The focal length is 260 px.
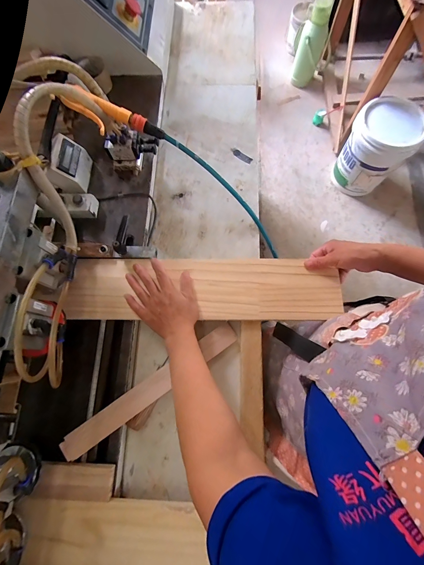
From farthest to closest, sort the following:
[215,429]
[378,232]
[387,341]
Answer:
[378,232]
[215,429]
[387,341]

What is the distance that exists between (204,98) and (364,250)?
0.563 meters

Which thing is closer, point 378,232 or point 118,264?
point 118,264

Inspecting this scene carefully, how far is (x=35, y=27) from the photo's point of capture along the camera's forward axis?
1.902 ft

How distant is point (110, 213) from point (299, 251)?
1.058 meters

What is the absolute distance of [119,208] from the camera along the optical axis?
0.571 meters

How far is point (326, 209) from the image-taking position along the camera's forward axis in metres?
1.472

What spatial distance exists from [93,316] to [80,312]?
0.023m

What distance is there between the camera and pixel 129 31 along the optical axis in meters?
0.608

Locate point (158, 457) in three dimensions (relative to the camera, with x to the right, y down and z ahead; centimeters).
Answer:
(-9.5, 30.7, 45.6)

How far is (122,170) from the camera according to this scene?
1.919 feet

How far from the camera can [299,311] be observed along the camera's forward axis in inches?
19.03

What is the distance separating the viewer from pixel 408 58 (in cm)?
170.0

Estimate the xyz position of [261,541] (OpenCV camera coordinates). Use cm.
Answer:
(3.6, 19.0, 19.0)

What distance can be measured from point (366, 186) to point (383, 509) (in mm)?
1557

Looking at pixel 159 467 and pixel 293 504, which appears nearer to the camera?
pixel 293 504

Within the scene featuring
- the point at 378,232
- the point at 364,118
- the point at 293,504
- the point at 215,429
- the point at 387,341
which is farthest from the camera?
the point at 378,232

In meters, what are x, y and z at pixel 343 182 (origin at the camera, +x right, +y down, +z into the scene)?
(0.729, -0.555, 1.440)

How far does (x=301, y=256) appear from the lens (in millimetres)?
1367

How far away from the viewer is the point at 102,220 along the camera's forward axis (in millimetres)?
563

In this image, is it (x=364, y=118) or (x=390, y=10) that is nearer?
(x=364, y=118)

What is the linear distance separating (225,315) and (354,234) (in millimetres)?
1237

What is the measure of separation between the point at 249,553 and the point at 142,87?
2.760 ft
